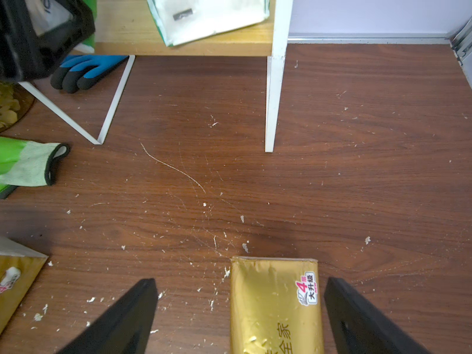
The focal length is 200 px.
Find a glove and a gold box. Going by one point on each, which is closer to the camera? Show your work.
Glove: at (81, 70), depth ≈ 39.4 cm
Gold box: at (275, 325), depth ≈ 16.7 cm
Comparison: 16.7 < 39.4
Closer: gold box
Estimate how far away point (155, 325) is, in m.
0.239
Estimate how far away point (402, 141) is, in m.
0.319
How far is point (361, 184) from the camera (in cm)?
29.5
